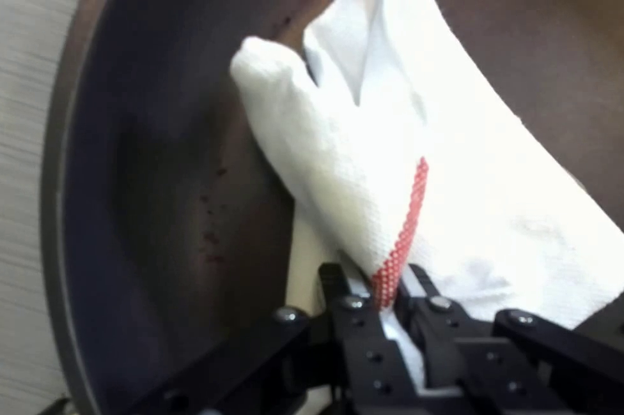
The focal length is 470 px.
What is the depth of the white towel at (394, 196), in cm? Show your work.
Actual span ≈ 10.0 cm
Edges: (290, 283), (506, 106)
Apparent span = √((506 − 290)² + (283 − 106)²) = 279 px
Distance = focal length × actual span ÷ apparent span = 470 × 10.0 ÷ 279 = 16.8 cm
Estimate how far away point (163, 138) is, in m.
0.173
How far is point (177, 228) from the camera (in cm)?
18.1
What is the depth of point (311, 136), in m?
0.144
